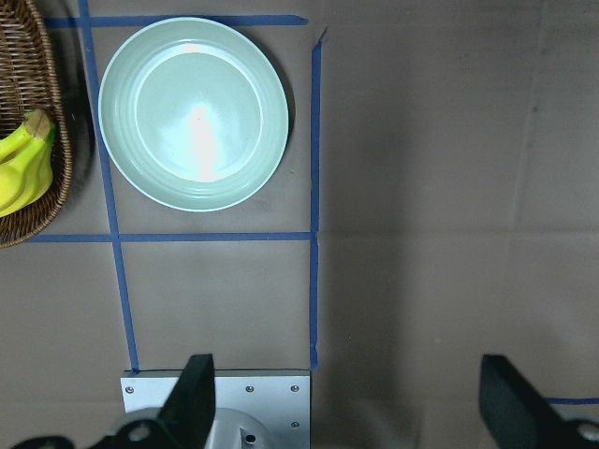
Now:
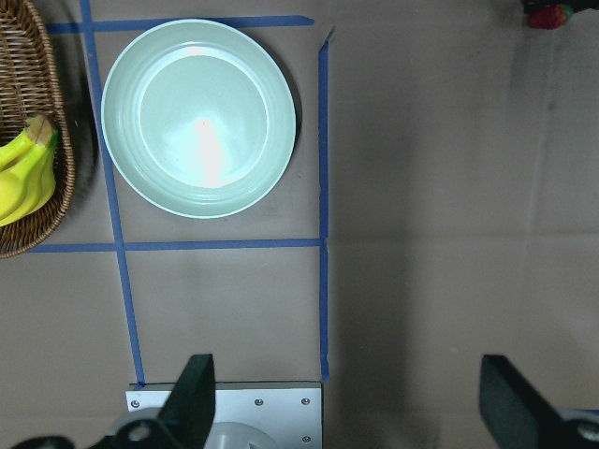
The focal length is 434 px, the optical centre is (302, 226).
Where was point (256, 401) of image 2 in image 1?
[247, 388]
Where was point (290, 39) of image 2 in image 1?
[284, 38]
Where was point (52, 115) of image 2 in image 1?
[50, 109]
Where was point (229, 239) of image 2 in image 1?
[223, 232]
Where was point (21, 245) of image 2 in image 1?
[18, 235]
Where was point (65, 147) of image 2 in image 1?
[62, 140]
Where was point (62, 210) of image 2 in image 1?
[59, 202]
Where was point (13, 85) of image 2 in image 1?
[11, 78]
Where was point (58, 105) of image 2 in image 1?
[56, 99]
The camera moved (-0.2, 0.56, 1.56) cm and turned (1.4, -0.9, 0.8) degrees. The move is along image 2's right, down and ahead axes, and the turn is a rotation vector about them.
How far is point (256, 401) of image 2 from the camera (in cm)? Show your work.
In image 1: (247, 388)
Lens distortion: small
Without the rotation = (247, 388) rotated by (-1.4, 0.9, -0.8) degrees = (256, 401)
Shift in x = 256 - 256 = 0 px, too small to triangulate
Estimated depth: about 55.9 cm
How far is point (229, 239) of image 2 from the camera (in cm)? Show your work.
In image 1: (223, 232)
Lens distortion: small
Without the rotation = (223, 232) rotated by (-1.4, 0.9, -0.8) degrees = (230, 244)
Shift in y = 244 - 239 = 5 px, too small to triangulate
Estimated depth: about 50.6 cm
